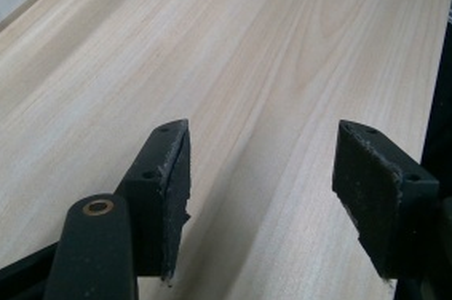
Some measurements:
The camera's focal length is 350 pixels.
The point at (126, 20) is 0 centimetres above the table.
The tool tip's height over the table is 4 centimetres.
